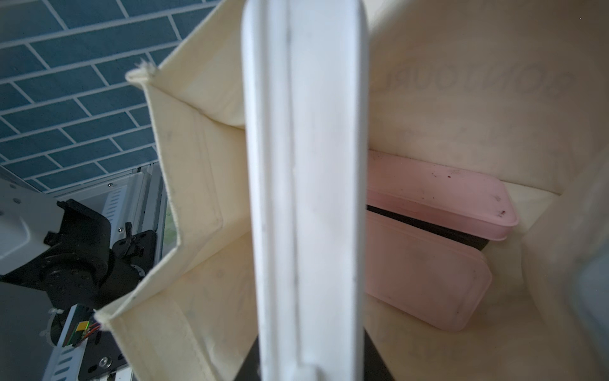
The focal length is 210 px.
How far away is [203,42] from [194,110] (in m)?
0.031

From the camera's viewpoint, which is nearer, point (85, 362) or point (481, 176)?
point (481, 176)

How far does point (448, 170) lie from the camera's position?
218mm

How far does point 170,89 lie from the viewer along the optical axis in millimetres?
86

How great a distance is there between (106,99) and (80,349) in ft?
1.331

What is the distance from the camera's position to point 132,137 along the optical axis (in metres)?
0.485

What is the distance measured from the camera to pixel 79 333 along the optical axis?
299 millimetres

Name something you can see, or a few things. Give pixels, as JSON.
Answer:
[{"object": "dark case", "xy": [429, 226]}]

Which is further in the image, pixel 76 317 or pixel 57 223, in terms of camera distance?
pixel 76 317

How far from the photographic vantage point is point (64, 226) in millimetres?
215

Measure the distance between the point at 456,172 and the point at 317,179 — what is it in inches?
8.70

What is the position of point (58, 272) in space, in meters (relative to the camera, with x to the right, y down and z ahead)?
(-0.235, 0.067, 0.202)

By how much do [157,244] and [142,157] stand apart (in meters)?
0.259

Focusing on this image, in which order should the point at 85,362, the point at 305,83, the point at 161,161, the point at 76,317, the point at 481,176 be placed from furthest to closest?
the point at 76,317, the point at 85,362, the point at 481,176, the point at 161,161, the point at 305,83

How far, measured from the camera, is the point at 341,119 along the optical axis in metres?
0.052

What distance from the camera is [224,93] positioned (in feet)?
0.330

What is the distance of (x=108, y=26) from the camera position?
359mm

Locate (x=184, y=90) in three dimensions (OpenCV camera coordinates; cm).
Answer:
(-5.1, -4.1, 9.0)
